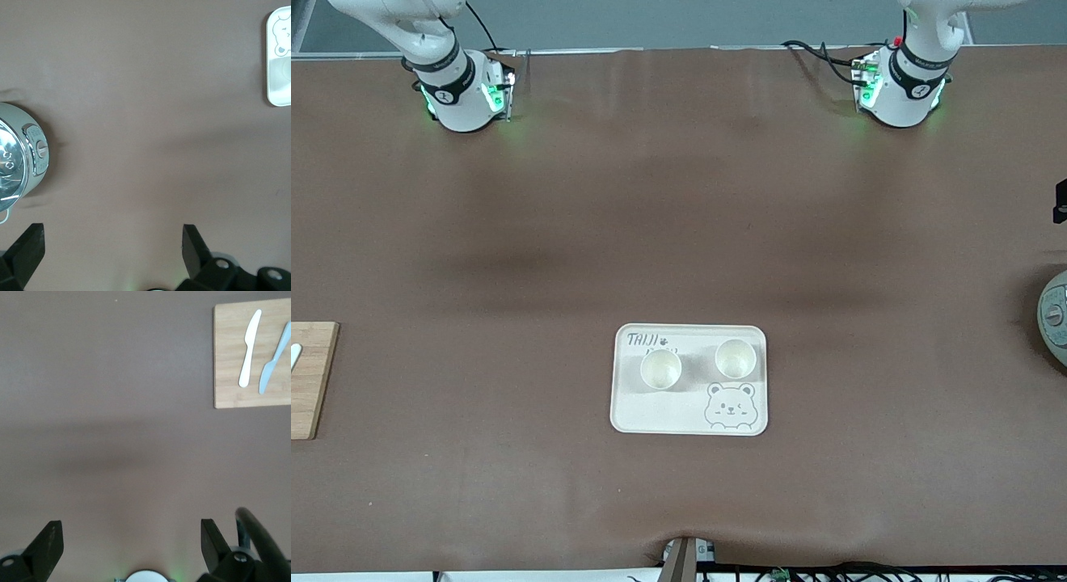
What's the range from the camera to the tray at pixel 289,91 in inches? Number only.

23.6

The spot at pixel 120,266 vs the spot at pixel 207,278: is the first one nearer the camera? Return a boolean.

false

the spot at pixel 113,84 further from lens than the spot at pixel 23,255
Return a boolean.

true

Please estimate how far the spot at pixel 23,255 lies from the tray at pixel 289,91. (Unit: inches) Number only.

26.1

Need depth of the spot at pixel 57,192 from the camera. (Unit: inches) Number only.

25.1

